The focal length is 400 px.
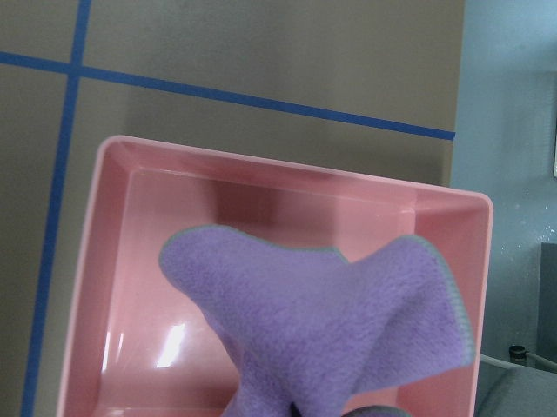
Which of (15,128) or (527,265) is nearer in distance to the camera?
(15,128)

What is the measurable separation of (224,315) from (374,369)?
0.200 feet

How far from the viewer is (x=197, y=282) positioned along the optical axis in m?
0.171

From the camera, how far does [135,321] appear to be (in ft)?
1.218

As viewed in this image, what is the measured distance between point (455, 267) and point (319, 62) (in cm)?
24.6

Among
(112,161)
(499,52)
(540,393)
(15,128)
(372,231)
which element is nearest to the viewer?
(112,161)

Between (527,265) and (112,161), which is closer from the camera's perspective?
(112,161)

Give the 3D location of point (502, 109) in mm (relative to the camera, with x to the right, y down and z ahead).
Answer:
(758, -335, 1366)

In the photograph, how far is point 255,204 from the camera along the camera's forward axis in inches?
15.74

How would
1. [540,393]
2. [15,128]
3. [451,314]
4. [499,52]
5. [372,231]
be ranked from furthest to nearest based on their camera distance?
[499,52], [540,393], [372,231], [15,128], [451,314]

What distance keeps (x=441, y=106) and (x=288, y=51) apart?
18.7cm

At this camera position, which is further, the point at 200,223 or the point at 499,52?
the point at 499,52

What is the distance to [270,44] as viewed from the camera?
16.22 inches

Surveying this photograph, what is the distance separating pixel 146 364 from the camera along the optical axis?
1.225 ft

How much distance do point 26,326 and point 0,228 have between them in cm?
8.8

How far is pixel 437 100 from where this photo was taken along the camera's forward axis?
0.458 meters

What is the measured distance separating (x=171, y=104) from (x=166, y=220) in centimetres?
11.1

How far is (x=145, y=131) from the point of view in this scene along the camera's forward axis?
380mm

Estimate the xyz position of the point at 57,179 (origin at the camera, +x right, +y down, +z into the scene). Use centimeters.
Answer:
(-20.0, -2.5, 36.1)

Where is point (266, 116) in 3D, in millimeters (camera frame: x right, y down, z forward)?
(-13, -92, 410)

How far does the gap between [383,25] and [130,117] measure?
11.31 inches

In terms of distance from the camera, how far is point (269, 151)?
409mm

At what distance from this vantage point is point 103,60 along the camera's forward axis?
1.222ft
